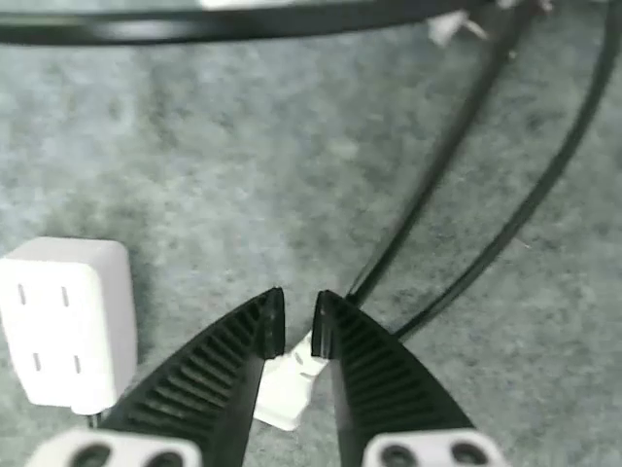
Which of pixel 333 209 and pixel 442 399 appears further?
pixel 333 209

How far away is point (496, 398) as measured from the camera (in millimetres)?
150

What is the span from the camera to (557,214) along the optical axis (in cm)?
12.8

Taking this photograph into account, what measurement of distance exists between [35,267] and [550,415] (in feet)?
0.551

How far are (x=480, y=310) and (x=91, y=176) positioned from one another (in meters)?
0.124

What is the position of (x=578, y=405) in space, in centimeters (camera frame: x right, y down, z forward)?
(8.9, 5.9, 15.1)

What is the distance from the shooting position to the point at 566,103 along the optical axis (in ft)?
0.385

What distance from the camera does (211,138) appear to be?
0.123 metres

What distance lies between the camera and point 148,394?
86 mm

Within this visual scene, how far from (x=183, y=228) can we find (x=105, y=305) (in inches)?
1.17

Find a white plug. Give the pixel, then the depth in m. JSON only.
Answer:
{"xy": [285, 388], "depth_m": 0.145}

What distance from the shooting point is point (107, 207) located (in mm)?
130

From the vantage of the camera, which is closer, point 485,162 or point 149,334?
point 485,162

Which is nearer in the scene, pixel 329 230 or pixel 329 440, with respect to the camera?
pixel 329 230

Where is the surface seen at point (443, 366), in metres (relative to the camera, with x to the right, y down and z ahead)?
(0.041, 0.044, 0.146)

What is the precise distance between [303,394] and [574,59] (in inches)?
4.94

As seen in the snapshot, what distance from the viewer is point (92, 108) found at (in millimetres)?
120

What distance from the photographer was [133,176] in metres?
0.127
